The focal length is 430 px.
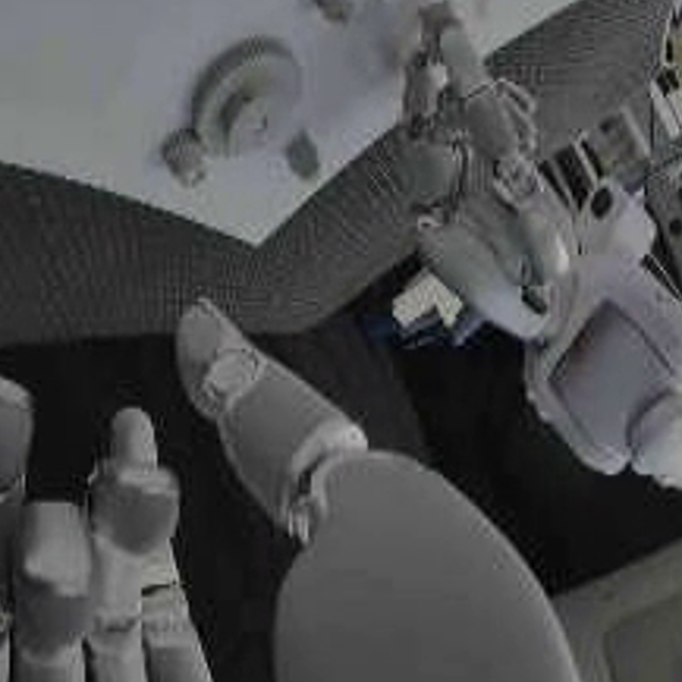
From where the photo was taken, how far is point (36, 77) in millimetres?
131

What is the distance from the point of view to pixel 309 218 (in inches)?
16.17

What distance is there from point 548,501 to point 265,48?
10.605 feet

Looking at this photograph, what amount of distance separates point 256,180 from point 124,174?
4.28 inches

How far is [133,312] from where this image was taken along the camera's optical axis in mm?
339

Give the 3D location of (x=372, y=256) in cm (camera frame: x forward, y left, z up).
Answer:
(62.5, -4.6, 9.8)

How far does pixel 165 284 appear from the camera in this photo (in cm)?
34.1

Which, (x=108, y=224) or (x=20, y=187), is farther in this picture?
(x=108, y=224)

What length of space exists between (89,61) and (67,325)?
19.2cm

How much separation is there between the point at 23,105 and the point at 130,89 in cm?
4.8

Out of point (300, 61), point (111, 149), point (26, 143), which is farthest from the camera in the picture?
point (300, 61)

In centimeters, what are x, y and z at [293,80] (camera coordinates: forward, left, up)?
(21.6, 1.9, 11.0)

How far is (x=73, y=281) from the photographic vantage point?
0.25 metres

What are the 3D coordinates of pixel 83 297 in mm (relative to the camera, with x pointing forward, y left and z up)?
(270, 179, 35)

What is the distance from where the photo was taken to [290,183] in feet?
1.10

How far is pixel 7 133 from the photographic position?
138 millimetres

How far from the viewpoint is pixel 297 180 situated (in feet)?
1.10

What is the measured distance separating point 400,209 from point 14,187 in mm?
427

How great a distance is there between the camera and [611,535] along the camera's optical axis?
265.7cm

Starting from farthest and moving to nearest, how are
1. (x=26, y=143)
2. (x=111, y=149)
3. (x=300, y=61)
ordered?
(x=300, y=61), (x=111, y=149), (x=26, y=143)

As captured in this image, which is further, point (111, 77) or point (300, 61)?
point (300, 61)

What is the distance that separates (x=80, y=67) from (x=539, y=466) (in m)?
3.23

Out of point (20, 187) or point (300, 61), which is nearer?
point (20, 187)
